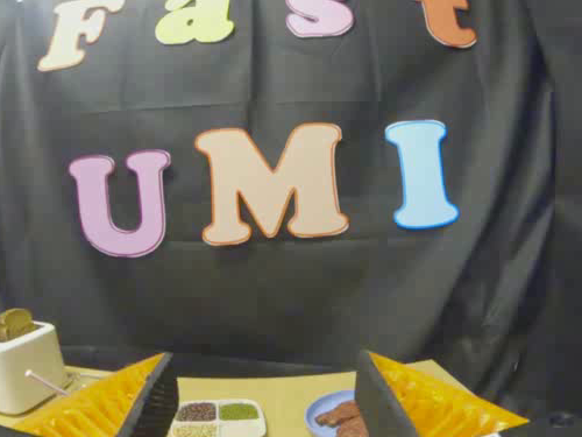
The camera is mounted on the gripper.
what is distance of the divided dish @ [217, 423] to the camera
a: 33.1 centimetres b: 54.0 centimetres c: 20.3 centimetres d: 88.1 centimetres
b: 54.0 centimetres
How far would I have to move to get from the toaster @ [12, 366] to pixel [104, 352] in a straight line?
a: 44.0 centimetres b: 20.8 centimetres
a: 44.0 centimetres
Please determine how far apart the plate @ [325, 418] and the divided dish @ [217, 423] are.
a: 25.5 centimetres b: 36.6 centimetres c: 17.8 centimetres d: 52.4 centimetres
c: 17.8 centimetres
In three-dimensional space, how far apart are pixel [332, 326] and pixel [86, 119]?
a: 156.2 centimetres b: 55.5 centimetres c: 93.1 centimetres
c: 93.1 centimetres
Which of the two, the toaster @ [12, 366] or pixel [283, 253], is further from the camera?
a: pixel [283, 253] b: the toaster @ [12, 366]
a: pixel [283, 253]
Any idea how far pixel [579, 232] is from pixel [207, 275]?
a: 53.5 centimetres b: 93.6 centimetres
b: 93.6 centimetres
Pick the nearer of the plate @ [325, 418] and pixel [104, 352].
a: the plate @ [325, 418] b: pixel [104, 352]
a: the plate @ [325, 418]
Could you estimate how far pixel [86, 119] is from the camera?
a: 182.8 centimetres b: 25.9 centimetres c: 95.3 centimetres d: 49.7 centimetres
c: 95.3 centimetres
